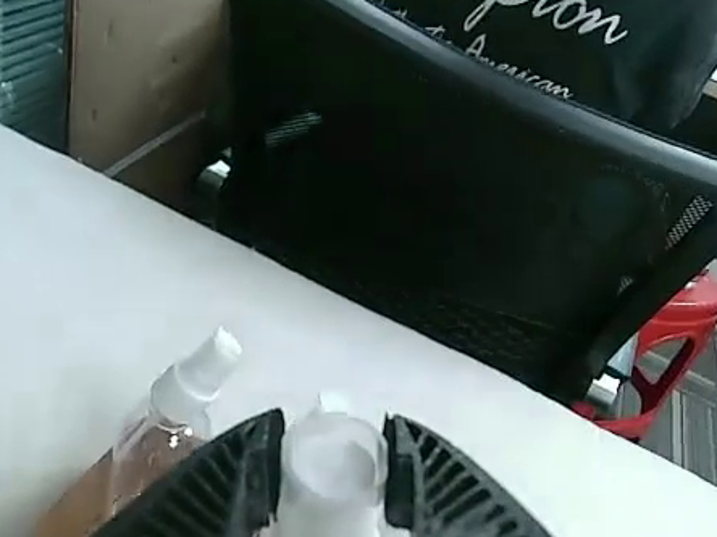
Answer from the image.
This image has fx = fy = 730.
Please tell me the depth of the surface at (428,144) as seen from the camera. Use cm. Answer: 65 cm
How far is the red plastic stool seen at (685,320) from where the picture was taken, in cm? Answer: 142 cm
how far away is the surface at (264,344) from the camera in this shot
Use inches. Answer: 20 in
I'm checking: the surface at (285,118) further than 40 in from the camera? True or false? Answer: false
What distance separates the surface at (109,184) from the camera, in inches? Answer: 24 in
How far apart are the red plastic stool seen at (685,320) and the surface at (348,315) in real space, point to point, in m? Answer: 1.07 m
